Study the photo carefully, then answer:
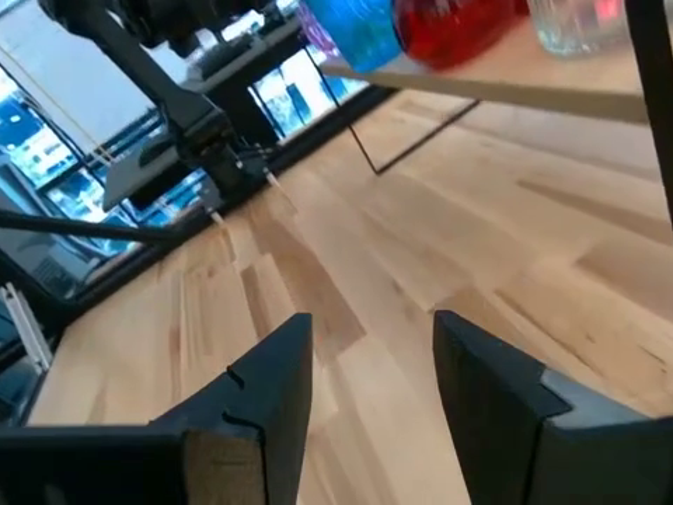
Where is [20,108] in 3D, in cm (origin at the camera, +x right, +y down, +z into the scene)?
(-200.1, -91.0, 283.9)

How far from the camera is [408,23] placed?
25.2cm

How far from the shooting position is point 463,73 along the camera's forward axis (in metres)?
0.24

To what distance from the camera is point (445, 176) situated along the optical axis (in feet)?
1.54

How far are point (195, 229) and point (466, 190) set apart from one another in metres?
0.47

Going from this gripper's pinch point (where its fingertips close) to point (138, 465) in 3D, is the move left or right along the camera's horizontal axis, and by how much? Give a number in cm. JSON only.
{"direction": "left", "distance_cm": 2.5}

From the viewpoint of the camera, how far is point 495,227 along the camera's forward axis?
1.207 ft

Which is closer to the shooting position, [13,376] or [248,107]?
[13,376]

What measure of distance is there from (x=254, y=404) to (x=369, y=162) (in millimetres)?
543

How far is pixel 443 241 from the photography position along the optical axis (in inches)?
15.30

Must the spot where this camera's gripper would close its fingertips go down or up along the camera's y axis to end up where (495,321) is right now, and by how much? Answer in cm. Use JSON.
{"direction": "down", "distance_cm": 2.7}

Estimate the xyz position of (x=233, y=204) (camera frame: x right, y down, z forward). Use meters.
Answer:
(-0.167, -0.078, 0.738)

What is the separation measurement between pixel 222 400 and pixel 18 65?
344.9 cm

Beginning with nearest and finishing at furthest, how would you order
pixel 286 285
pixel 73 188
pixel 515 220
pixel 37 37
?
pixel 515 220 → pixel 286 285 → pixel 37 37 → pixel 73 188

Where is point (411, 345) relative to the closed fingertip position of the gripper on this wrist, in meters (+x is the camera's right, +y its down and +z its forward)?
(0.043, 0.046, 0.210)

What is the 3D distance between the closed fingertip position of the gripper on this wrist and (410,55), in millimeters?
211

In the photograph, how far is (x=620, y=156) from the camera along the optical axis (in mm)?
355

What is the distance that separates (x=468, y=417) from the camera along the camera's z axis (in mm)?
84

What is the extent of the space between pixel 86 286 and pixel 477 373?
0.83 m

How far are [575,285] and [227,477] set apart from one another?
29.0 centimetres

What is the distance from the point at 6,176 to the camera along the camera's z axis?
1.69m

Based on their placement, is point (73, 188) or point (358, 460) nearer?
point (358, 460)

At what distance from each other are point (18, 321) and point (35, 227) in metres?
0.14

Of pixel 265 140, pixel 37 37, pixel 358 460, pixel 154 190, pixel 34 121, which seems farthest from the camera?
pixel 34 121

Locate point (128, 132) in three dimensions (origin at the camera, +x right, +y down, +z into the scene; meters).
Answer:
(-1.384, -0.798, 3.005)

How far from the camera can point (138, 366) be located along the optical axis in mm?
505

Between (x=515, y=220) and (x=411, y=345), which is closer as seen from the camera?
(x=411, y=345)
